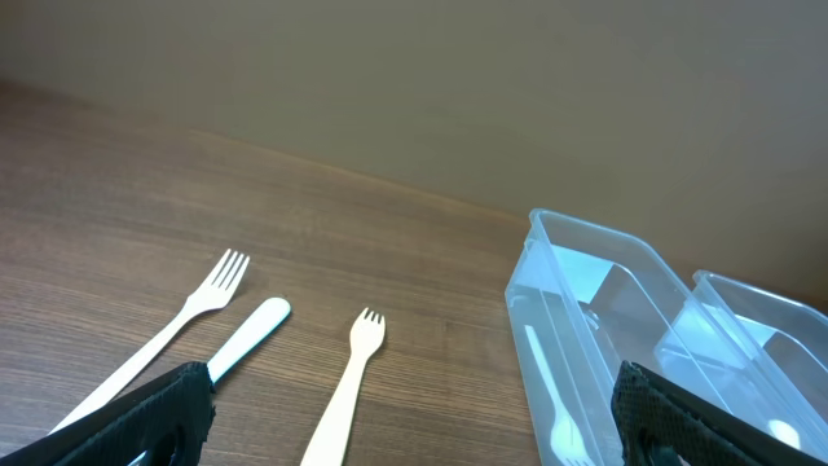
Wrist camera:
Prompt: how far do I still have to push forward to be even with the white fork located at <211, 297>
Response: about 20.3 centimeters

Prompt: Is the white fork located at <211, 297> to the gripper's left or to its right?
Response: left

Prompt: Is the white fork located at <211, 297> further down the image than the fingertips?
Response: no

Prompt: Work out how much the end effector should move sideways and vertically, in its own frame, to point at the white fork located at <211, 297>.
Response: left 15.9 centimeters and down 11.7 centimeters

